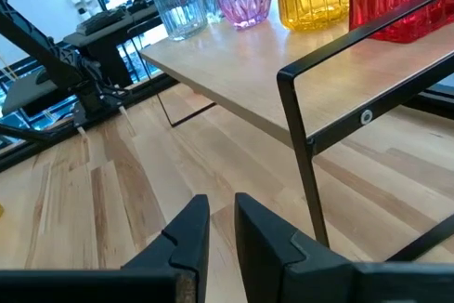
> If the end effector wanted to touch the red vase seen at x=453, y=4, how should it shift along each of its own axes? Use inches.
Right 5.6 in; up 3.0 in; forward 4.0 in.
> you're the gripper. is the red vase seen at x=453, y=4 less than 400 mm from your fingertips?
Yep.
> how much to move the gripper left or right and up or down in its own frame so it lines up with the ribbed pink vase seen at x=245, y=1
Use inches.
Right 1.9 in; up 3.9 in.
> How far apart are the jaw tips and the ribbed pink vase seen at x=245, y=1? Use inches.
11.7 in.
